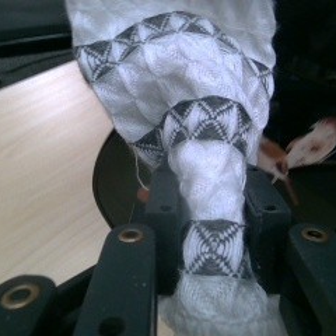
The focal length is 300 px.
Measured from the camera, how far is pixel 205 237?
0.237ft

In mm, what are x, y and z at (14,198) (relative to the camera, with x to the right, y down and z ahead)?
(-156, 31, 313)

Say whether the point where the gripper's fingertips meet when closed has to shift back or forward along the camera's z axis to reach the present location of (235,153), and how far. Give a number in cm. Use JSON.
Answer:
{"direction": "back", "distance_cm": 3.7}

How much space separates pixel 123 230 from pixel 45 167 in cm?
29.5

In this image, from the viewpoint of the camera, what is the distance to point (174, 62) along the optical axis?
7.7 cm

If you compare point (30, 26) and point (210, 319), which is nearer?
point (210, 319)

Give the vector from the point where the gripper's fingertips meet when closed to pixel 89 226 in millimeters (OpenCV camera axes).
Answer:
(-90, 50, 188)

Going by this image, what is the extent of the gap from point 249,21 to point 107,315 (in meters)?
0.086

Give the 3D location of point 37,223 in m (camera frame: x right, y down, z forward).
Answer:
(-0.127, 0.054, 0.299)

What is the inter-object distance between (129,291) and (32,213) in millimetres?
282

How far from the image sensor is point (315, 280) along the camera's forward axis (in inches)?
2.16

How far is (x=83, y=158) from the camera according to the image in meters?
0.349

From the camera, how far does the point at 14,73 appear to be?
53.08 inches

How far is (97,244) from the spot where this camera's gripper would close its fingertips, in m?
0.205

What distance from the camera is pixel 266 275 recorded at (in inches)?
3.02

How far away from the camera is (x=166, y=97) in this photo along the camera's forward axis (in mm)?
80

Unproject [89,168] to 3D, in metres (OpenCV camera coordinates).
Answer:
(-0.088, 0.001, 0.342)

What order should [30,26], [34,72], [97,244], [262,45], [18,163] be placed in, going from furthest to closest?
[34,72] > [30,26] > [18,163] > [97,244] > [262,45]

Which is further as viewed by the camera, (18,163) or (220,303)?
(18,163)

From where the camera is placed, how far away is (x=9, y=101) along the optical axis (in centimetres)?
39.3

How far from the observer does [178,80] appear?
7.8 cm

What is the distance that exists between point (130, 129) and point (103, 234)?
229 millimetres

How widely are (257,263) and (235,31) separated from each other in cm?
6.6

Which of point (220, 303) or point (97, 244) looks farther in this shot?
point (97, 244)

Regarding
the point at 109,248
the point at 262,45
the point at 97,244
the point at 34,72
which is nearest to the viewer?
the point at 109,248

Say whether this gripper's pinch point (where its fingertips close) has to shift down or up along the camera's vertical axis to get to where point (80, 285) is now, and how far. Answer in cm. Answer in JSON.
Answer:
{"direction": "down", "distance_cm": 1.9}

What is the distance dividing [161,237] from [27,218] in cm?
26.7
